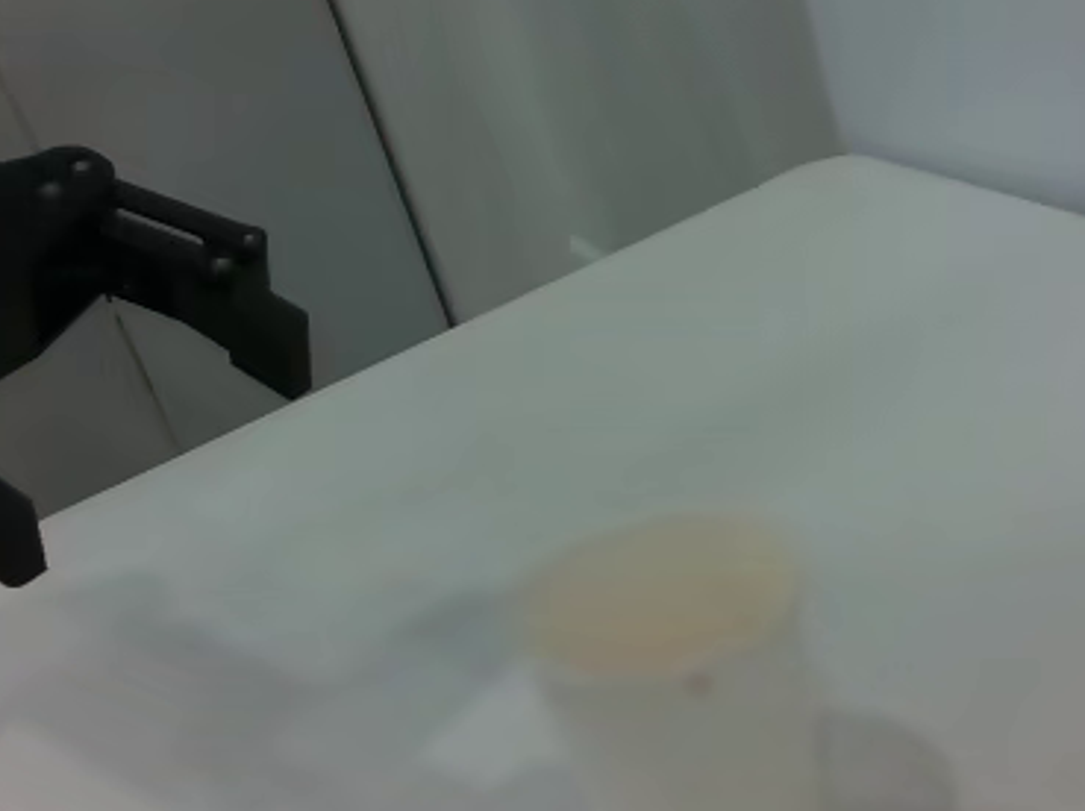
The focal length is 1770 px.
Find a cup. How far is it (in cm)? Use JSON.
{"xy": [665, 621], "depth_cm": 44.4}
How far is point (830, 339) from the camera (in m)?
0.711
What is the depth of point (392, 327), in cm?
182.5
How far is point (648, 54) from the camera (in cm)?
122.9
